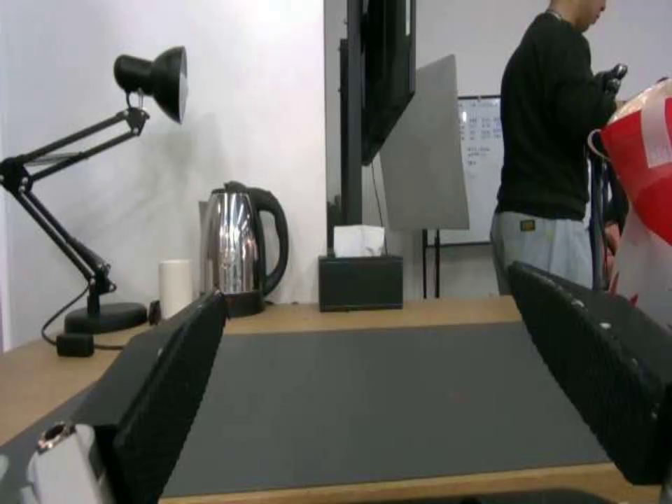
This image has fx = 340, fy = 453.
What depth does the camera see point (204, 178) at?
0.87 metres

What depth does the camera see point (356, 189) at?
0.99 metres

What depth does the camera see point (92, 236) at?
0.87 metres

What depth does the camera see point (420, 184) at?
1.84 metres

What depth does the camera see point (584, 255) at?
1.18 metres

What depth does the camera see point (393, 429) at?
0.29 metres

